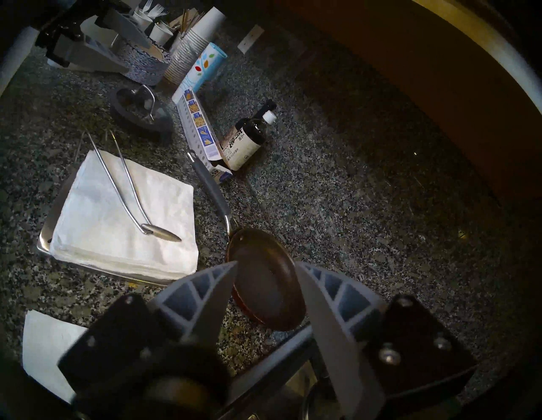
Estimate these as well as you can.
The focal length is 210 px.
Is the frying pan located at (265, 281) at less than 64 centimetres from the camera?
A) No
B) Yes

B

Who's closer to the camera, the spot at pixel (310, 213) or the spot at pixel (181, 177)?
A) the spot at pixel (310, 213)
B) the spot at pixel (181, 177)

B

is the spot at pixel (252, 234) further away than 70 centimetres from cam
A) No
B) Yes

A

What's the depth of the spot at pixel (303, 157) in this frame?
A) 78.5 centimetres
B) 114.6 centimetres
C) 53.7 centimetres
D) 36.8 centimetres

C

